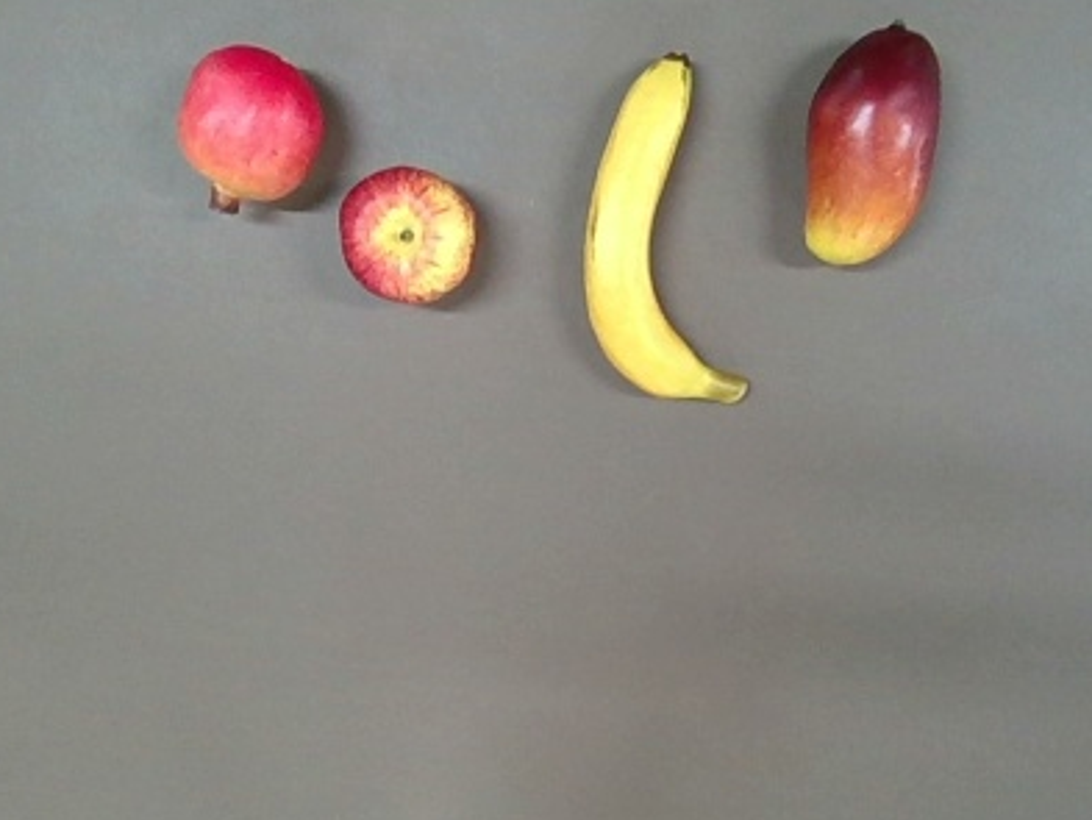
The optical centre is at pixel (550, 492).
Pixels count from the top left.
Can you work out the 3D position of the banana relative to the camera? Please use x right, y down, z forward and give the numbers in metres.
(0.054, -0.077, 0.599)

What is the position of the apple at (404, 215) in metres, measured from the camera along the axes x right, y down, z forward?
(-0.077, -0.145, 0.564)

